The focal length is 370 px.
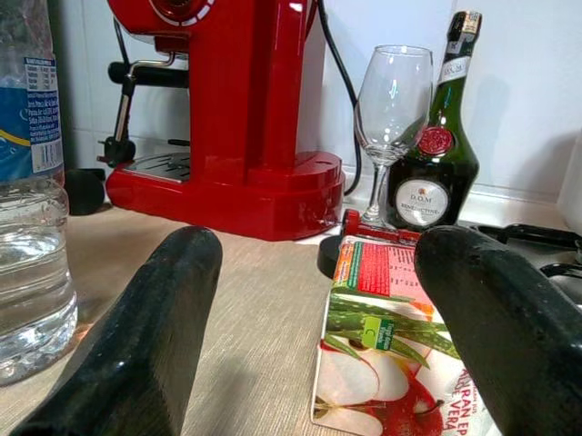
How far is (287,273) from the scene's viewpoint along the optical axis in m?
0.301

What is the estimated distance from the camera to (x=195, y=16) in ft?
1.081

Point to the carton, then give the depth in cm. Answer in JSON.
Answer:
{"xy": [391, 364], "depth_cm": 14.1}

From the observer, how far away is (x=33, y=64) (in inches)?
5.42

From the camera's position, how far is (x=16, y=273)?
15.5 centimetres

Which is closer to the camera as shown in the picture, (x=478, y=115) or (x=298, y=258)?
(x=298, y=258)

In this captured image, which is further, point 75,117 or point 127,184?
point 75,117

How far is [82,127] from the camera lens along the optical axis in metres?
0.642

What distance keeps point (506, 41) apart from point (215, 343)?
476 mm

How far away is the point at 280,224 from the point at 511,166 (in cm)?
32.8

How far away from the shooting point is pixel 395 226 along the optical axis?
16.89 inches

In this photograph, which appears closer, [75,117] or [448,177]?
[448,177]

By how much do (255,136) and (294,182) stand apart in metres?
0.058

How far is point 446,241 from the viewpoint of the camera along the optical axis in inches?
3.52

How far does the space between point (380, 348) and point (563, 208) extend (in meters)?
0.312

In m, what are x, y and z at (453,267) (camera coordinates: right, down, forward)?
(0.038, 0.012, 0.085)

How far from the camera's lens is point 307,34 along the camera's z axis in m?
0.364

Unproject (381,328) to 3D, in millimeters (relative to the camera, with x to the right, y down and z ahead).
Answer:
(34, 43, 140)
